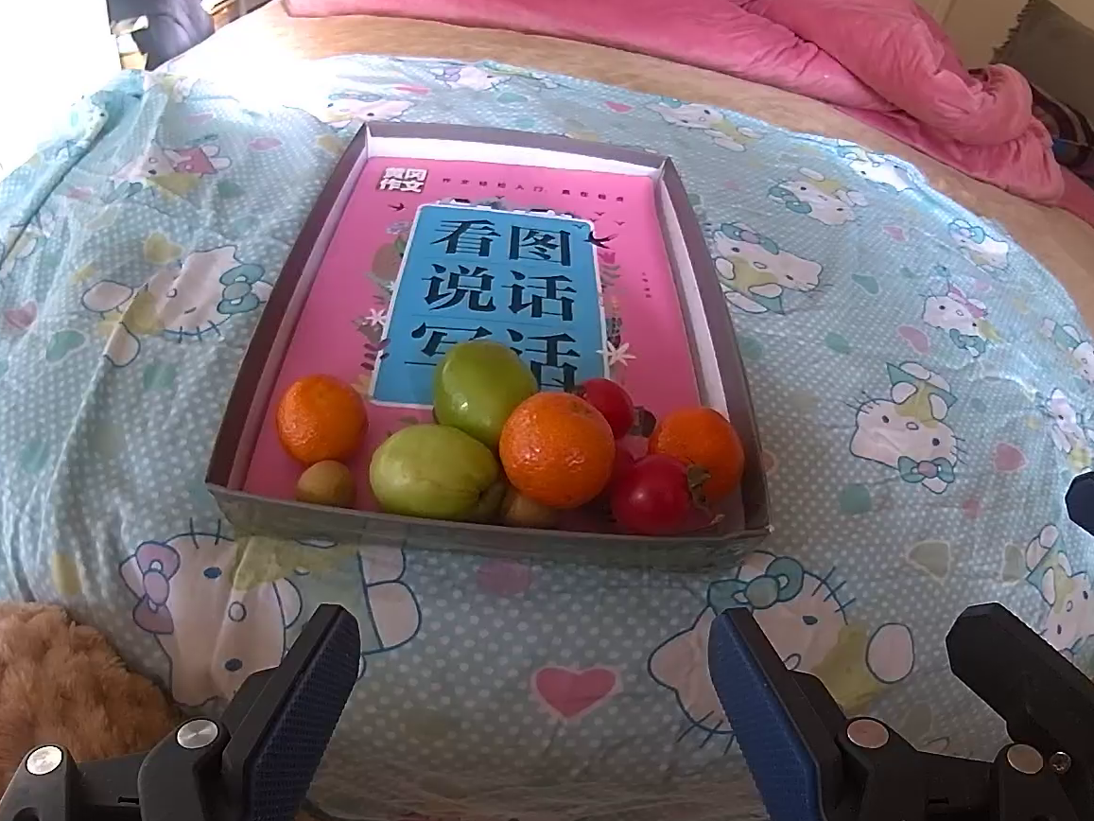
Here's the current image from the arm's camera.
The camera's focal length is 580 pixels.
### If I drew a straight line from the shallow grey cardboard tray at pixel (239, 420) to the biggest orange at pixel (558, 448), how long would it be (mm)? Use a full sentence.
The Euclidean distance from the shallow grey cardboard tray to the biggest orange measures 132 millimeters.

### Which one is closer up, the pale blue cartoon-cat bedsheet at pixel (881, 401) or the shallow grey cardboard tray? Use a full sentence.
Of the shallow grey cardboard tray and the pale blue cartoon-cat bedsheet, the one nearer the lens is the shallow grey cardboard tray.

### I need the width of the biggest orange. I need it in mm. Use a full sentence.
The real-world width of the biggest orange is close to 40 millimeters.

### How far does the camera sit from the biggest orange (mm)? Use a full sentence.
Looking through the camera, the biggest orange is about 195 millimeters away.

